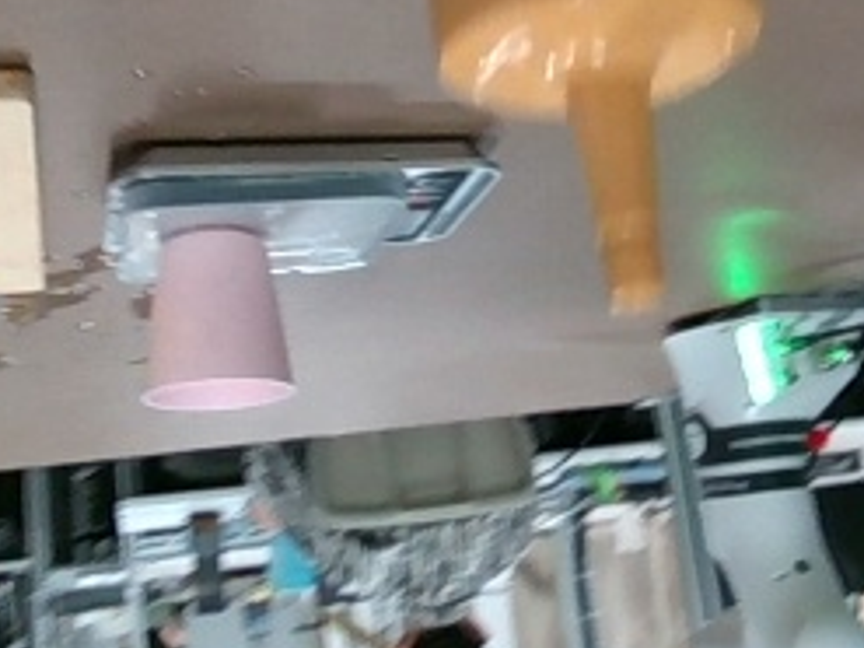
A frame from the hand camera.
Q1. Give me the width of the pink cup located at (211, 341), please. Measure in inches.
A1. about 2.5 in

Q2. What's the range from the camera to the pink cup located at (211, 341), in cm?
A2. about 67.5 cm

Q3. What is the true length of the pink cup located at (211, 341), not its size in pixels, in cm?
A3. about 9.2 cm

